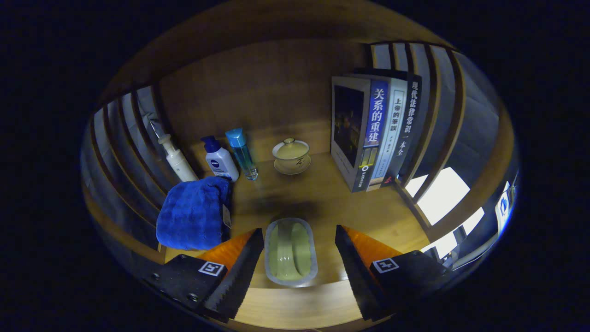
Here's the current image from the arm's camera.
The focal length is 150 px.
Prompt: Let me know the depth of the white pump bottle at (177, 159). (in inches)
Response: around 11.4in

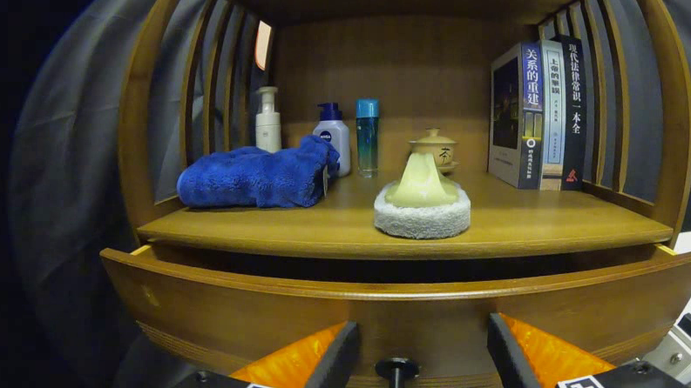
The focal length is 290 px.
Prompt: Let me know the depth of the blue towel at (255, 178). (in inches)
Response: around 11.7in

